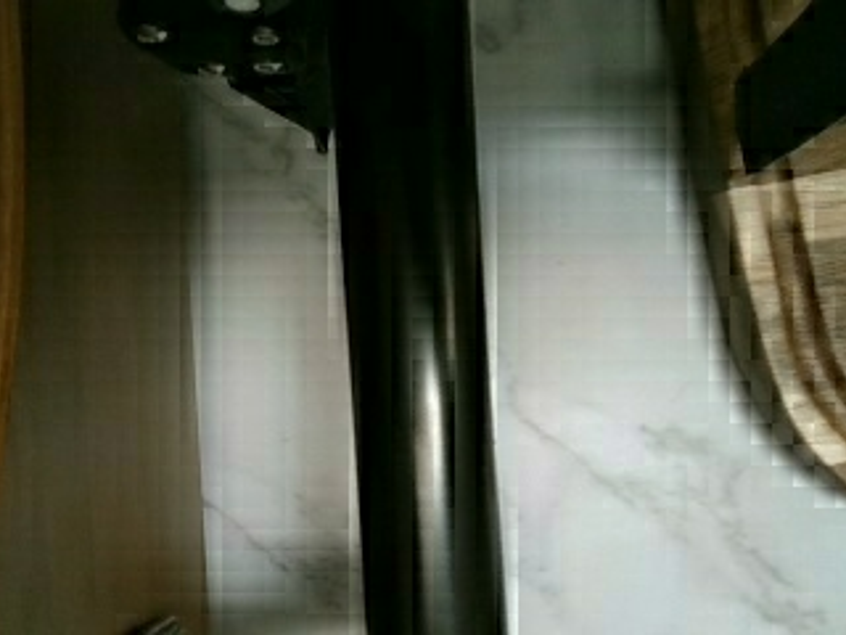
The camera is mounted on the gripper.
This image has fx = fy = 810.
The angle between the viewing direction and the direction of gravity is 2°.
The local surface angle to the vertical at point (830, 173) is 89°.
